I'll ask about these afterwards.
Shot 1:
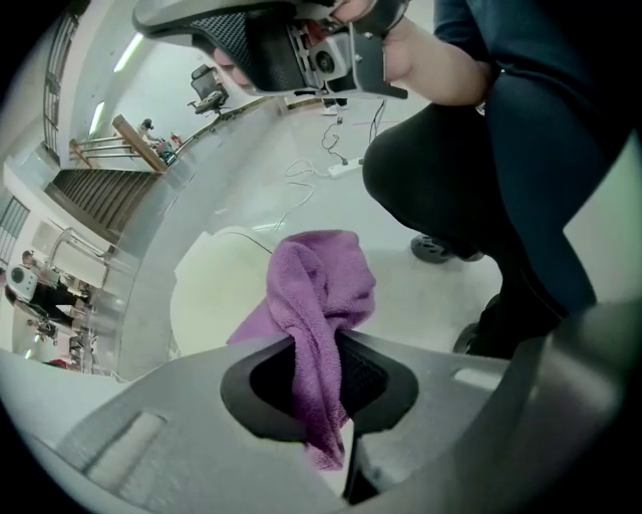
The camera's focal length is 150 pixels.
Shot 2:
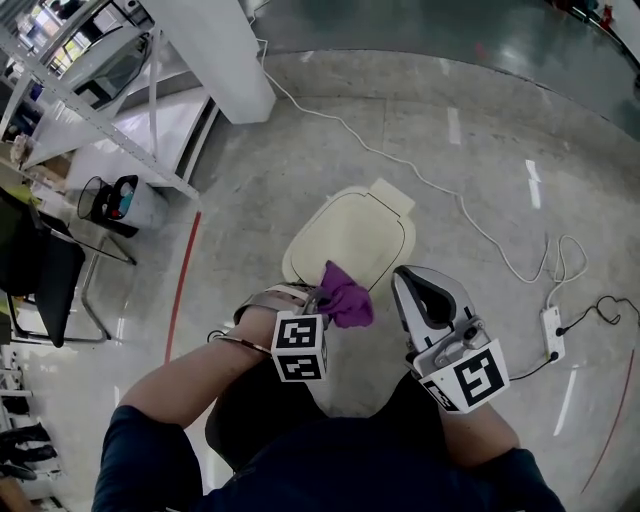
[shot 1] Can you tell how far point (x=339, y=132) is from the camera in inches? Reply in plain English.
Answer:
43.2 inches from the camera.
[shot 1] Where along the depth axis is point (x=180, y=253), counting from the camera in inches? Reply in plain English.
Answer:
Close to 29.3 inches.
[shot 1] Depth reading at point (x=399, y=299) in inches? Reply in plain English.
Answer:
It's 18.6 inches away.
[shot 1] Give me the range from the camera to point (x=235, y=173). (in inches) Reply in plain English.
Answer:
Around 45.5 inches.
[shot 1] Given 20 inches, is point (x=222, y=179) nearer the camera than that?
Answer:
No.
